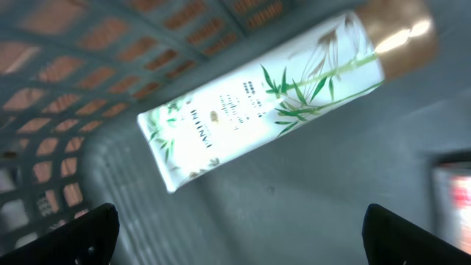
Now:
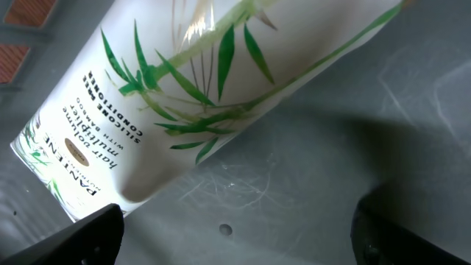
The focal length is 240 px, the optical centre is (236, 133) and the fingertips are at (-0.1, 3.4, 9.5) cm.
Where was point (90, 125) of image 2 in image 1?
[237, 105]
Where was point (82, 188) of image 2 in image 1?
[202, 142]
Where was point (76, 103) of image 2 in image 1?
[233, 93]
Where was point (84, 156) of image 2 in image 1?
[220, 121]
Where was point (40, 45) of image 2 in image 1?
[198, 62]
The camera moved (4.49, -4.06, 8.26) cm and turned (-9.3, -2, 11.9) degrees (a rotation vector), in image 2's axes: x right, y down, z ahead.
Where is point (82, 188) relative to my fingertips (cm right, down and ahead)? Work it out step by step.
Same point in image 1: (202, 142)
Lens distortion: small
Corrected for the turn = (202, 142) rotated by (9.3, 2, -11.9) degrees = (209, 109)
Disparity in x = 209 - 82 = 127 px
Pixels from centre = 209 - 236 = -27 px
Depth = (focal length * move right - pixels from centre * move ahead) / disparity = (240 * 4.49 - (-27) * 8.26) / 127 = (1077.6 - (-223.02)) / 127 = 1300.62 / 127 = 10.2 cm
Right of the camera = (x - centre x) * depth / focal length = (82 - 236) * 10.2 / 240 = -6.5 cm
Down from the camera = (y - centre y) * depth / focal length = (188 - 133) * 10.2 / 240 = 2.3 cm
From the fingertips = (right, down, depth) - fingertips = (-6.5, 2.3, 10.2) - (-0.1, 3.4, 9.5) = (-6.4, -1.1, 0.7) cm
Between the fingers? no
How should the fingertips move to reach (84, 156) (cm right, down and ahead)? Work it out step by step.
Same point in image 1: (220, 121)
Lens distortion: small
Corrected for the turn = (220, 121) rotated by (9.3, 2, -11.9) degrees = (222, 84)
Disparity in x = 222 - 84 = 138 px
Pixels from centre = 222 - 236 = -14 px
Depth = (focal length * move right - pixels from centre * move ahead) / disparity = (240 * 4.49 - (-14) * 8.26) / 138 = (1077.6 - (-115.64)) / 138 = 1193.24 / 138 = 8.6 cm
Right of the camera = (x - centre x) * depth / focal length = (84 - 236) * 8.6 / 240 = -5.4 cm
Down from the camera = (y - centre y) * depth / focal length = (156 - 133) * 8.6 / 240 = 0.8 cm
From the fingertips = (right, down, depth) - fingertips = (-5.4, 0.8, 8.6) - (-0.1, 3.4, 9.5) = (-5.3, -2.6, -0.9) cm
Between the fingers? no
